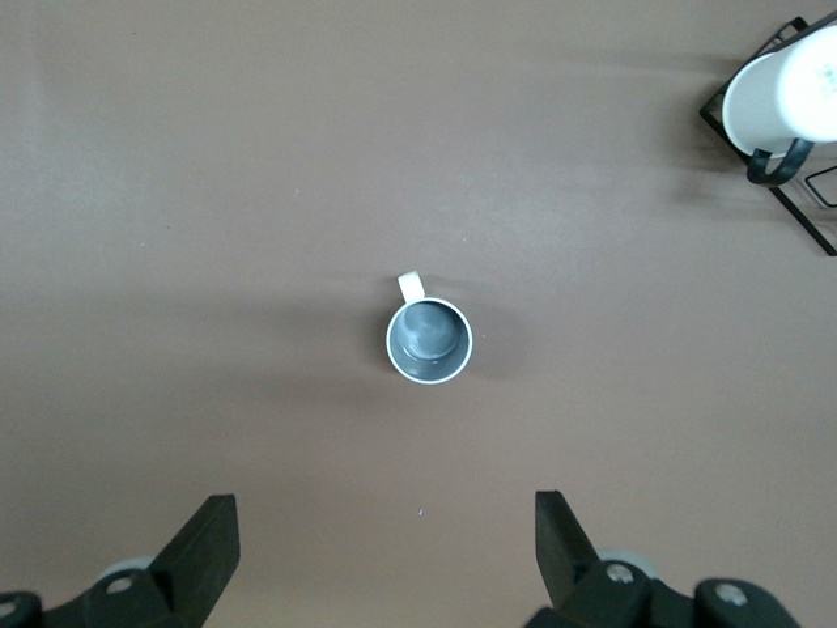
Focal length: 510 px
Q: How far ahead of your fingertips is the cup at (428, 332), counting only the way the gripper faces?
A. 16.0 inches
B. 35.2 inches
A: A.
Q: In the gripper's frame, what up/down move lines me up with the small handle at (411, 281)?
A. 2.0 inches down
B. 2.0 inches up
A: B.
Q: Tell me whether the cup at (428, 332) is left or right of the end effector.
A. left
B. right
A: B.
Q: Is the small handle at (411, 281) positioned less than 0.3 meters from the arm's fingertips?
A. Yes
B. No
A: B.
